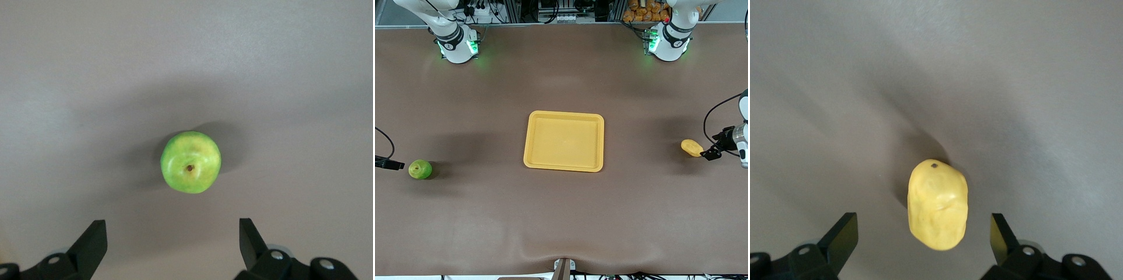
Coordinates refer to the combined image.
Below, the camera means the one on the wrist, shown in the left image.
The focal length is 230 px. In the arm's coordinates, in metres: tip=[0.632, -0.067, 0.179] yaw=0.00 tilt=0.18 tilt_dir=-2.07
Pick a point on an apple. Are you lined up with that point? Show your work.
Apple: at (190, 161)
Where the gripper would land: (186, 161)
Error right in the picture ≈ 0.004 m
Error up in the picture ≈ 0.001 m
Picture right, in the arm's axes = (cos(yaw), sin(yaw)) = (cos(0.00), sin(0.00)) = (1.000, 0.000)
Picture up, in the arm's axes = (-sin(yaw), cos(yaw)) = (0.000, 1.000)
Move = error right × picture right + error up × picture up = 0.004 × (1.000, 0.000) + 0.001 × (0.000, 1.000) = (0.004, 0.001) m
Goal = tip + move = (0.632, -0.067) + (0.004, 0.001) = (0.636, -0.066) m
Distance to move = √(0.004² + 0.001²) = 0.004 m
Lined up (within 0.02 m)? 0.004 < 0.02, so yes
